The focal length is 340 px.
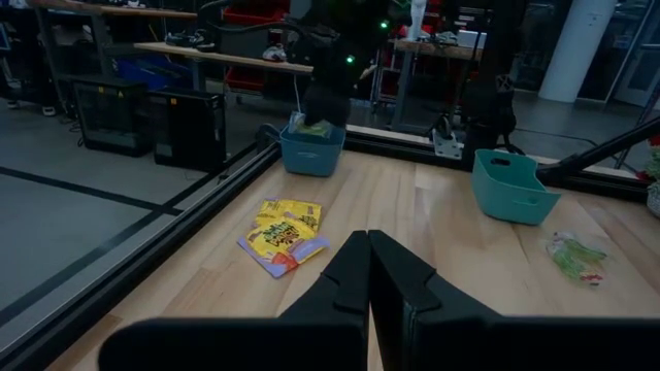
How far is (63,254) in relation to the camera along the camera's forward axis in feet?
4.939

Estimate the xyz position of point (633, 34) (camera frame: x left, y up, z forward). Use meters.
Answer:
(-4.075, 2.087, 4.481)

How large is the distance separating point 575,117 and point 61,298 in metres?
5.477

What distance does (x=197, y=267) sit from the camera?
33.7 centimetres

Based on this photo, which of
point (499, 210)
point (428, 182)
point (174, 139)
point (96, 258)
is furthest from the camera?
point (174, 139)

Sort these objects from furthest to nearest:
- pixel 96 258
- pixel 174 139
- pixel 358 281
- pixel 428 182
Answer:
pixel 174 139 > pixel 96 258 > pixel 428 182 > pixel 358 281

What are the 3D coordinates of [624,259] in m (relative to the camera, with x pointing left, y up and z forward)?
(-0.375, -0.090, 0.425)

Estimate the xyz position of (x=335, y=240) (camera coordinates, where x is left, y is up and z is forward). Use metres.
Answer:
(-0.004, -0.062, 0.400)

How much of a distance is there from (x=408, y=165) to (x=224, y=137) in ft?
6.805

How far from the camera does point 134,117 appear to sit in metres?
2.415

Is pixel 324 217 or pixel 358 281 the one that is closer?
pixel 358 281

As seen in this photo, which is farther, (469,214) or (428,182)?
(428,182)

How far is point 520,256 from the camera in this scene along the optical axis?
0.409m

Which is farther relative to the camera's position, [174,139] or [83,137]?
[83,137]

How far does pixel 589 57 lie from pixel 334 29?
5649mm

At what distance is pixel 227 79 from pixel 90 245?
2.438m

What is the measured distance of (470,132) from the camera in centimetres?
63.6

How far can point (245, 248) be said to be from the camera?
0.368 m

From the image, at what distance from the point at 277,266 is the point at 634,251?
47.1 centimetres

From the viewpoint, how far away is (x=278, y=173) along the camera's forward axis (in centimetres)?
55.3

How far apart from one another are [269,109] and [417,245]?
141.47 inches

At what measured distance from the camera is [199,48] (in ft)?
8.283

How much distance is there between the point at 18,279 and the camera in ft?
4.436
